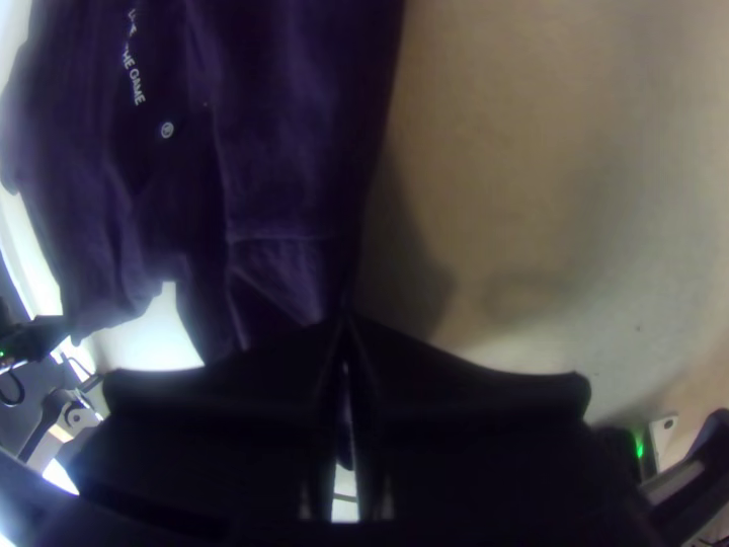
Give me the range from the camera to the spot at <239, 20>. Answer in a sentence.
From the lens, the spot at <239, 20> is about 11.1cm away.
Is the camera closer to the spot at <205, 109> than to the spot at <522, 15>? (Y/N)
N
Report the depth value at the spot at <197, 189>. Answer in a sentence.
The z-distance from the camera to the spot at <197, 189> is 15.2cm.
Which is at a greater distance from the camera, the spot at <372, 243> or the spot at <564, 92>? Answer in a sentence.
Seen from the camera, of the spot at <372, 243> and the spot at <564, 92> the further one is the spot at <372, 243>.
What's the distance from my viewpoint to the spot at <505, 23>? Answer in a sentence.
The z-distance from the camera to the spot at <505, 23> is 9.9cm.
